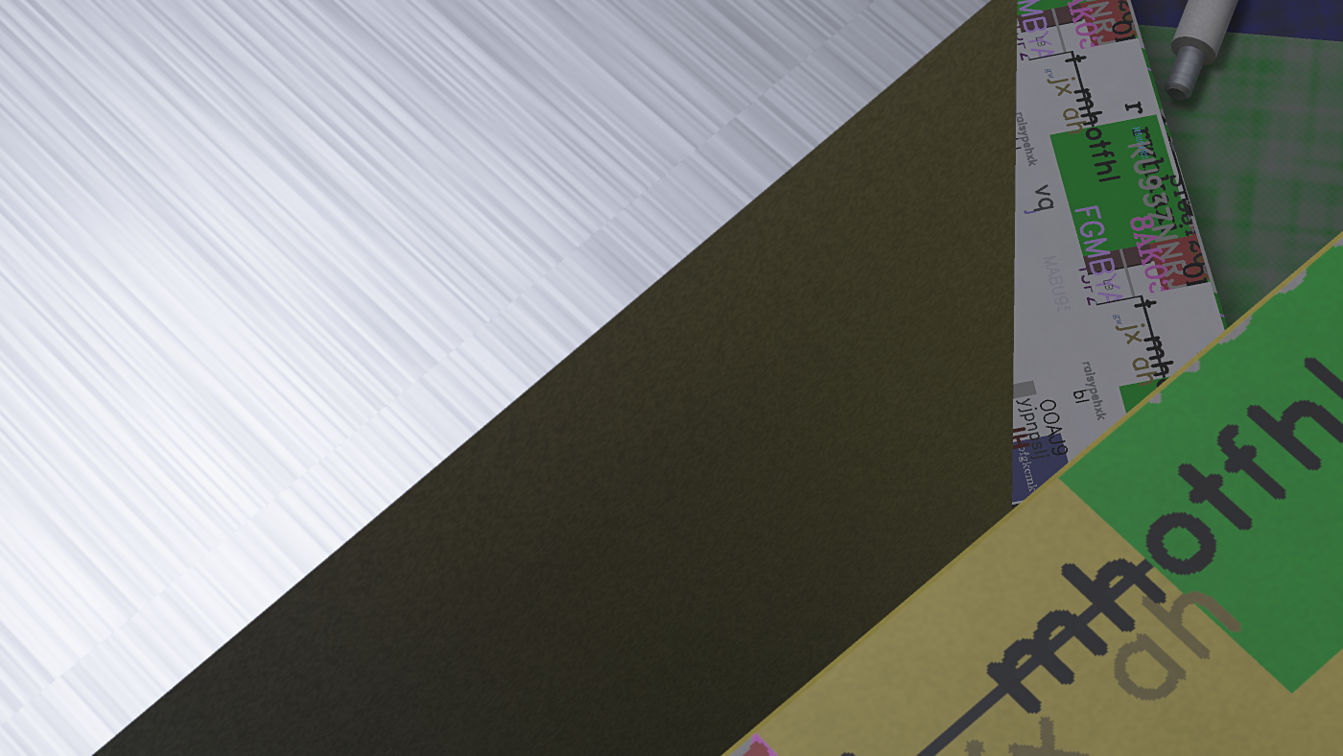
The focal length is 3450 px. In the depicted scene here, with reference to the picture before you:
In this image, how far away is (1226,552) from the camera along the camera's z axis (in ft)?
1.07

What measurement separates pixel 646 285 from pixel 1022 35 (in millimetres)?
332

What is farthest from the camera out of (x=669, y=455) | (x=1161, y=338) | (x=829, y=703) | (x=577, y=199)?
(x=1161, y=338)

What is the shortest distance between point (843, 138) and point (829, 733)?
0.07 meters

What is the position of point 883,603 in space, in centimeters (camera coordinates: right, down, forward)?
(2.8, 3.0, 45.1)

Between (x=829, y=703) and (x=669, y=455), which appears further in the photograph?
(x=669, y=455)

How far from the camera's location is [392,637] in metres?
0.35

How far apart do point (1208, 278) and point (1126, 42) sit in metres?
0.05

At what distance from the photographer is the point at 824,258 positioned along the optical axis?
1.206ft

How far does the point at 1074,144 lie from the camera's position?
650 millimetres

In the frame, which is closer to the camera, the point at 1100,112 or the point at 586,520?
the point at 586,520

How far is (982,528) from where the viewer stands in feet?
1.51

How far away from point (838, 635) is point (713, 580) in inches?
1.84

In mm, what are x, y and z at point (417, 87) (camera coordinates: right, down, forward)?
(-26, -30, 357)

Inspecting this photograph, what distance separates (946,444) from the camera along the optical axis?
0.43 meters

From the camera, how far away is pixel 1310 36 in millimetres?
702

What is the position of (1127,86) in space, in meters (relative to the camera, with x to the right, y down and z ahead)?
(0.087, -0.055, 0.655)

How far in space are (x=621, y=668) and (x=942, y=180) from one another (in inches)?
2.76

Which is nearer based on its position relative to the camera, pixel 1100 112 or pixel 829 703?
pixel 829 703

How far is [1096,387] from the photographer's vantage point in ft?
2.05

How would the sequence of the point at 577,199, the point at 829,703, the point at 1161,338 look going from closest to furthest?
1. the point at 829,703
2. the point at 577,199
3. the point at 1161,338

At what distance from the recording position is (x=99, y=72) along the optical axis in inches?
14.21

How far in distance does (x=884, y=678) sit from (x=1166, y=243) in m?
0.33
